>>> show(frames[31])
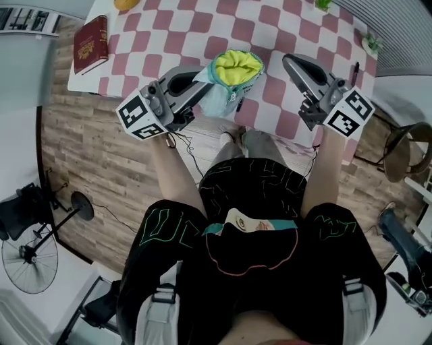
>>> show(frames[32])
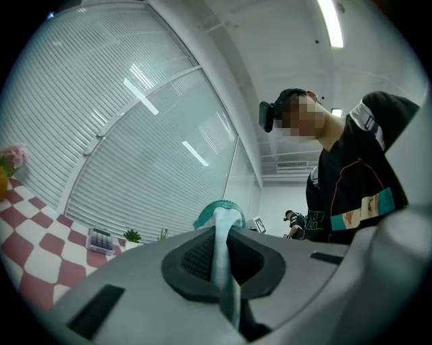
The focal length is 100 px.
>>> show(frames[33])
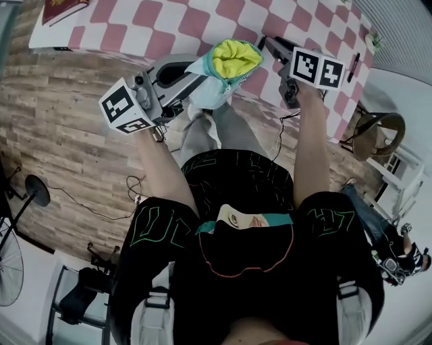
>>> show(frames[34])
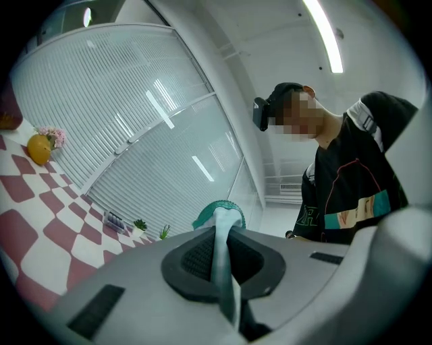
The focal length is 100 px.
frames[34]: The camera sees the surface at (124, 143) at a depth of 0.4 m.
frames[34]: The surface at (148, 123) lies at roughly 0.5 m from the camera.
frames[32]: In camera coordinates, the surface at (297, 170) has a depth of 2.6 m.
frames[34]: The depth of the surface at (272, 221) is 2.8 m.
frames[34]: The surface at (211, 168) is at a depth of 1.1 m.
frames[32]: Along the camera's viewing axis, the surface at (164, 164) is 0.6 m out.
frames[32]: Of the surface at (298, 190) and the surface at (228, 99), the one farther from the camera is the surface at (298, 190).
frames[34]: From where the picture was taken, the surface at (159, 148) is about 0.6 m away.
